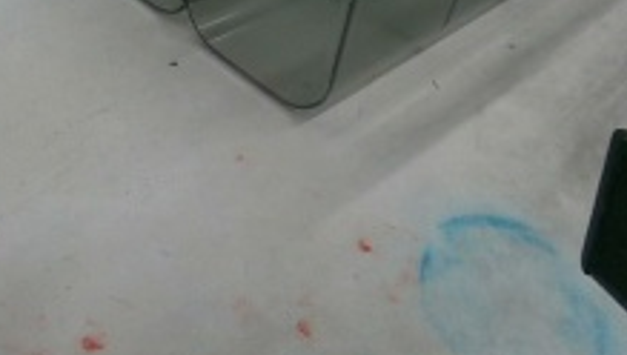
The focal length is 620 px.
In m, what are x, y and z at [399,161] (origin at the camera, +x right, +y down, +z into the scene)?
(0.024, -0.004, 0.182)

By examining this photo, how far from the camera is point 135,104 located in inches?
7.00

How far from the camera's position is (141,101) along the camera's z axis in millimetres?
179

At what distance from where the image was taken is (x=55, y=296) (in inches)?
5.18

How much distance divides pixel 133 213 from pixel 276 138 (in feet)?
0.16

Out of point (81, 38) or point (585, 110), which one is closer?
point (81, 38)

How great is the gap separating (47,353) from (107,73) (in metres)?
0.09

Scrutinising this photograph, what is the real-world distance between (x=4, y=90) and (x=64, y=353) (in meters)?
0.09

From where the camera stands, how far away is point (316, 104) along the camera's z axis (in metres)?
0.18

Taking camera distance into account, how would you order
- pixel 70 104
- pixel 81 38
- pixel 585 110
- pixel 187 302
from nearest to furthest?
pixel 187 302
pixel 70 104
pixel 81 38
pixel 585 110

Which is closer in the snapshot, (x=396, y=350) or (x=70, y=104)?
(x=396, y=350)

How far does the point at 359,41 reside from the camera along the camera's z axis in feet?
0.57

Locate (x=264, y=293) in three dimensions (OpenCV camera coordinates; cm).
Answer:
(-1.2, 2.7, 14.3)

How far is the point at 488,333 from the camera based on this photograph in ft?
0.49

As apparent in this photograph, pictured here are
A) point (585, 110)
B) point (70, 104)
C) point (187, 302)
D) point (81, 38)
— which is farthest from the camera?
point (585, 110)

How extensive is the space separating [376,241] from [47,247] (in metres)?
0.08

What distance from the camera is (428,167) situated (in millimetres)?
183

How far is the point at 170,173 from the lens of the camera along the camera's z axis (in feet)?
0.53

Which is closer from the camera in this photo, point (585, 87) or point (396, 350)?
point (396, 350)

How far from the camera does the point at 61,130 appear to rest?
16.5cm

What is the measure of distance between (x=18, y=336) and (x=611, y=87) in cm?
20.5

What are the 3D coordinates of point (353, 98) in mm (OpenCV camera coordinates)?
(12, -25, 198)

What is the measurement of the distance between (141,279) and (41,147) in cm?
5.0
